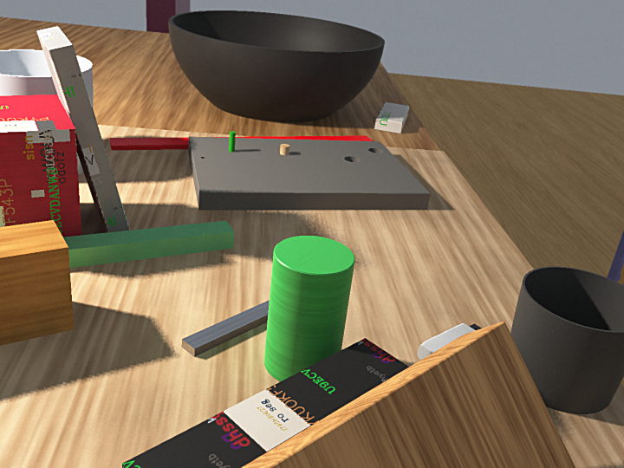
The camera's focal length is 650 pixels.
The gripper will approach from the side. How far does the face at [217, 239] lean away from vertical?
approx. 0°

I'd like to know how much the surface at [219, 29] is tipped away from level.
approx. 77°

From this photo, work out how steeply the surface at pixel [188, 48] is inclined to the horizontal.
approx. 81°

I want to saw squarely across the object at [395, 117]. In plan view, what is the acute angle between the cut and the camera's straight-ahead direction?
approx. 77°

